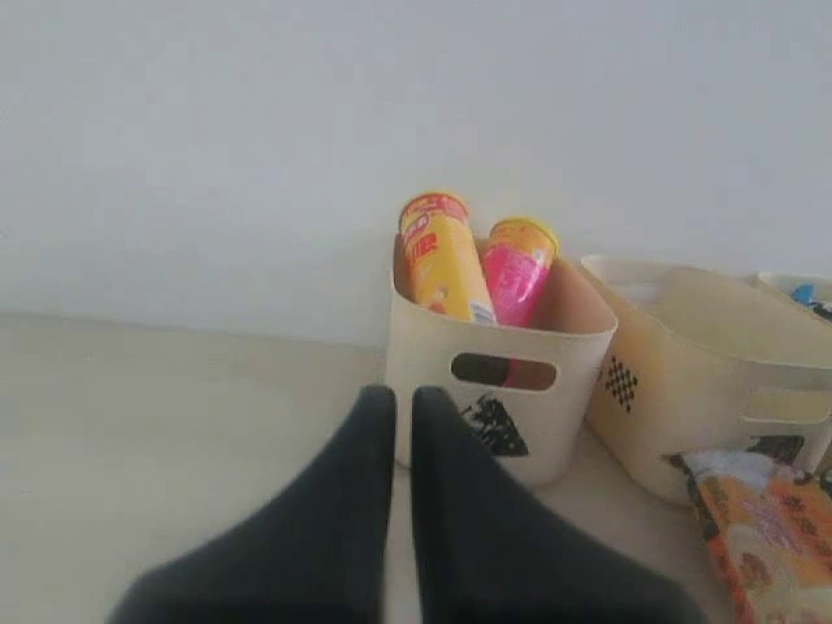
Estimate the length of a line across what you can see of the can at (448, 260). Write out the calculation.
True size ≈ 6.2 cm
Edge pixels: (408, 271), (476, 253)
Size in the image = √((476 - 408)² + (271 - 253)²) = 70 px
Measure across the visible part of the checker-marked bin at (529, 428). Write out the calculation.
True size ≈ 15.7 cm
Edge pixels: (387, 352), (595, 379)
Size in the image = √((595 - 387)² + (379 - 352)²) = 210 px
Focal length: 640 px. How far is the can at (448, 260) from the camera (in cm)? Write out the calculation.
Depth = focal length · true size / size in the image = 640 · 6.2 / 70 = 56.7 cm
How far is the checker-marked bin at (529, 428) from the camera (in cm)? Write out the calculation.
Depth = focal length · true size / size in the image = 640 · 15.7 / 210 = 47.8 cm
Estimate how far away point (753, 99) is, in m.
0.618
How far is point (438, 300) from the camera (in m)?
0.503
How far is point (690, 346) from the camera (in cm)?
47.4
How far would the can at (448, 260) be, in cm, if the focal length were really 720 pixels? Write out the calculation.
Depth = focal length · true size / size in the image = 720 · 6.2 / 70 = 63.8 cm
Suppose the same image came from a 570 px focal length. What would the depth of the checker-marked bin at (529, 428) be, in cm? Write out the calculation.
Depth = focal length · true size / size in the image = 570 · 15.7 / 210 = 42.6 cm
